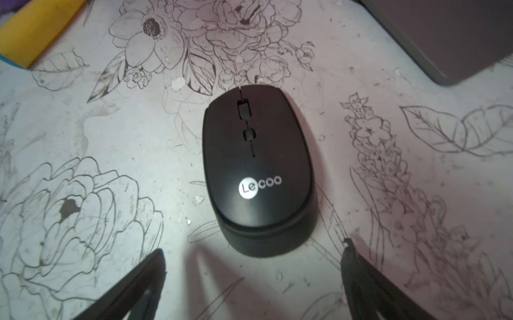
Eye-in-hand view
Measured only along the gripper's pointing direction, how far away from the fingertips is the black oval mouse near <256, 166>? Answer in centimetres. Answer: 1.6 centimetres along the approach axis.
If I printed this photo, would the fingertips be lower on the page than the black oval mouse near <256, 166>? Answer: Yes.
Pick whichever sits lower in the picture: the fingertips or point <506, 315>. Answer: In the picture, point <506, 315> appears lower than the fingertips.
